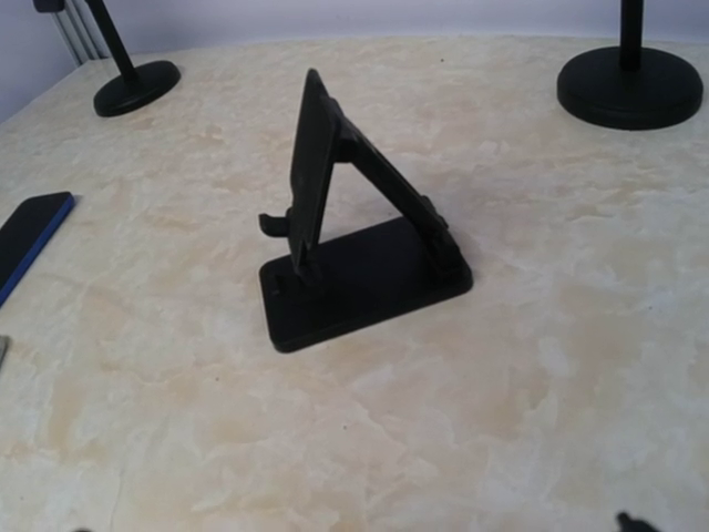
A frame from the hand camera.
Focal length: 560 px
Query: the depth at the surface at (x=120, y=450), in mm? Return JSON.
Result: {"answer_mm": 277}
Query: 800 mm: is the surface at (x=20, y=185) farther than that from the camera? Return JSON.
Result: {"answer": false}
Query: Tell me the distance from the camera to the surface at (x=147, y=26). I need it in mm. Return JSON.
Result: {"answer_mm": 779}
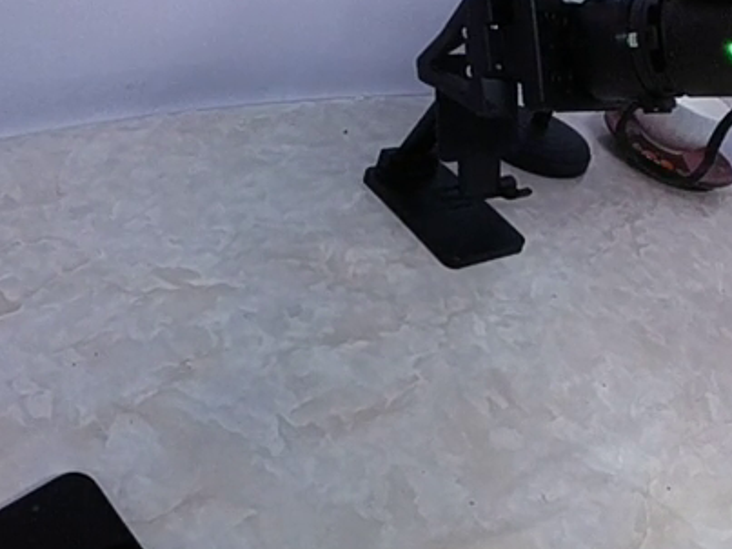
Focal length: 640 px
Query: the depth at the surface at (x=462, y=448), in mm? Return JSON.
Result: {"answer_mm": 300}
Query: 460 mm: is the surface at (x=553, y=59) farther than that from the camera? Return JSON.
Result: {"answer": false}
Query: Tell me the distance from the camera to the surface at (x=616, y=297). I need it in mm. Return JSON.
Result: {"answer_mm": 420}
